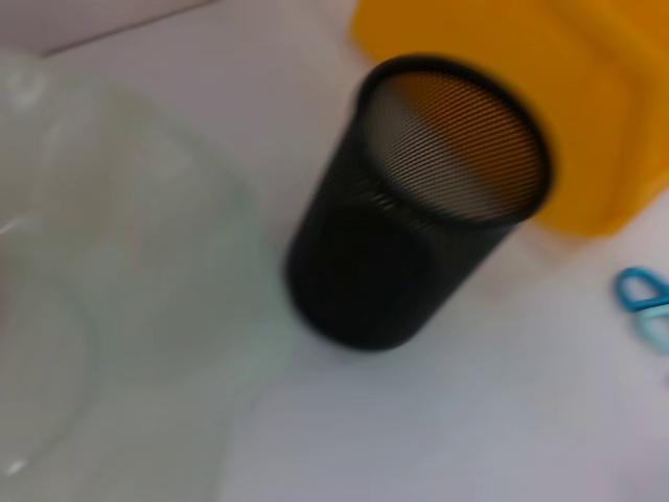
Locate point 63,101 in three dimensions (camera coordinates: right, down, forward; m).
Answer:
(-0.128, -0.074, 0.312)

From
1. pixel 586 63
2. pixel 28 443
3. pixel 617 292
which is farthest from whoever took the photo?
pixel 617 292

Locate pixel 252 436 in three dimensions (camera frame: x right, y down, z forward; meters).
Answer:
(-0.031, 0.074, 0.260)

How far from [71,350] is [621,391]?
266 millimetres

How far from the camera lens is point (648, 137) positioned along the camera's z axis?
292mm

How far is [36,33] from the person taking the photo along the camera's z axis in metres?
0.337

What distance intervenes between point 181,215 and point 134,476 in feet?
0.391

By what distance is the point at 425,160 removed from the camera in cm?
28.7

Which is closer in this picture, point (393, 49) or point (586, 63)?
point (586, 63)

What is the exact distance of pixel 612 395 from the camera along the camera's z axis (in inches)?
12.93

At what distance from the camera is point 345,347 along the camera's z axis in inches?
11.62

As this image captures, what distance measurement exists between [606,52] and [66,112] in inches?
9.99

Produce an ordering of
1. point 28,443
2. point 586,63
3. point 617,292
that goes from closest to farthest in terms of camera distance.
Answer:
1. point 28,443
2. point 586,63
3. point 617,292

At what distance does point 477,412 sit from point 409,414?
0.035 meters

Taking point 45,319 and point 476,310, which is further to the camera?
point 476,310

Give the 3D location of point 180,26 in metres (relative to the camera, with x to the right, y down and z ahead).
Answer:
(-0.086, -0.133, 0.375)

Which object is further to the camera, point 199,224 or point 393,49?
point 393,49

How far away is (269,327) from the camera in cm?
28.9

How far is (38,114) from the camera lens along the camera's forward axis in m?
0.304

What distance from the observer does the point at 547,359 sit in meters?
0.328

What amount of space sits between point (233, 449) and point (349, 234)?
97mm

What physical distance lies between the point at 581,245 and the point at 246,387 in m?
0.225

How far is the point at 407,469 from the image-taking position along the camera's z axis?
273mm
